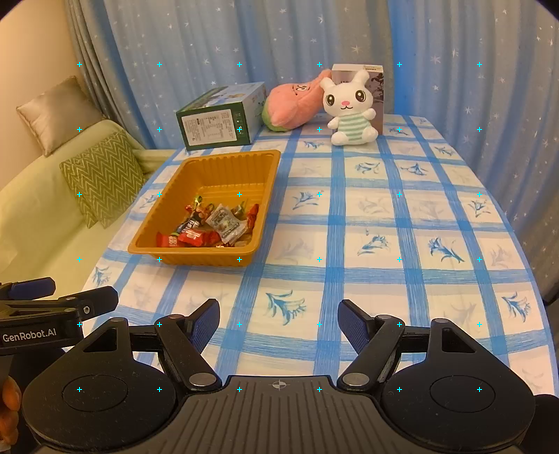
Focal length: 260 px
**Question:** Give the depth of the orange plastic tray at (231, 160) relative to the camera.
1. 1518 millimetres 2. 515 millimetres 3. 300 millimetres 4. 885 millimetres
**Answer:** 2

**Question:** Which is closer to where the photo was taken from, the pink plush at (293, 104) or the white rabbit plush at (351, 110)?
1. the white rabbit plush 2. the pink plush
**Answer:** 1

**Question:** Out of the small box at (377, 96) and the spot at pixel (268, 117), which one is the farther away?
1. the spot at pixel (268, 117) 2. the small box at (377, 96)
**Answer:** 1

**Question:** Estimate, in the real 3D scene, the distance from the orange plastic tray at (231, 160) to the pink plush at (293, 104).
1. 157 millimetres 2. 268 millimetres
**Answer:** 2

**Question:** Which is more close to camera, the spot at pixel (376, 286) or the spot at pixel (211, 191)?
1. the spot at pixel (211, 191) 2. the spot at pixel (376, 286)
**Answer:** 2

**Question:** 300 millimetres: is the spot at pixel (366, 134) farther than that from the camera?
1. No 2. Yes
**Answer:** 2

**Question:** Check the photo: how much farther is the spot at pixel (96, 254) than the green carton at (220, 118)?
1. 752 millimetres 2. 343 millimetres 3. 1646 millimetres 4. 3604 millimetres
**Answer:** 2

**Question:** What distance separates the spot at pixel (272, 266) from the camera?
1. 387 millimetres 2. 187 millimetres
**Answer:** 1

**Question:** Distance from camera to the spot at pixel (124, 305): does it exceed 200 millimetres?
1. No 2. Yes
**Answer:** 2

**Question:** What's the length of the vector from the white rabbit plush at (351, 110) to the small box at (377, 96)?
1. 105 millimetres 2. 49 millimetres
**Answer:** 1

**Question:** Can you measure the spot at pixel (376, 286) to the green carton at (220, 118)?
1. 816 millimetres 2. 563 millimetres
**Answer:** 2

